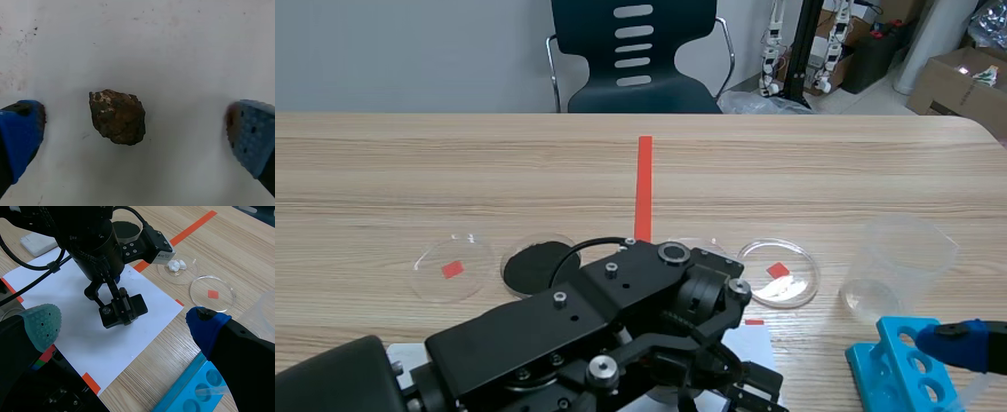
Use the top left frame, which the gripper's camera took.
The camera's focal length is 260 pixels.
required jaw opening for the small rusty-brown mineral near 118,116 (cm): 2.1
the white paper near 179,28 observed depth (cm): 10.3
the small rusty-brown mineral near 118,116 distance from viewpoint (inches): 3.9
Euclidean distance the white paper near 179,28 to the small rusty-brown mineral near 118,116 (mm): 42
